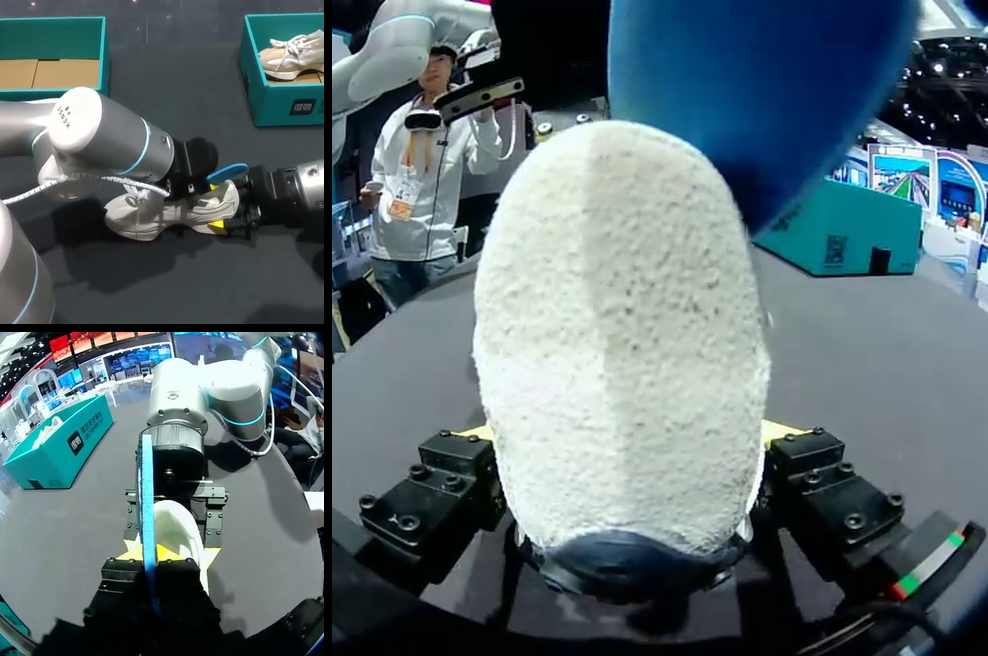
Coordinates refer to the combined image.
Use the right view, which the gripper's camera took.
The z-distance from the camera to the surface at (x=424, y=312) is 285 mm.
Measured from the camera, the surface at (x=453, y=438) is 69 mm away.
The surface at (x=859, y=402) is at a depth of 154 mm.
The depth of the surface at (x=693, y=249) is 48 mm.
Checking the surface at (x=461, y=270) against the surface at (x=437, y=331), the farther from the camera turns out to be the surface at (x=461, y=270).
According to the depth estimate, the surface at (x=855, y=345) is 213 mm from the camera.
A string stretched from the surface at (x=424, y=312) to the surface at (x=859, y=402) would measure 461 mm.
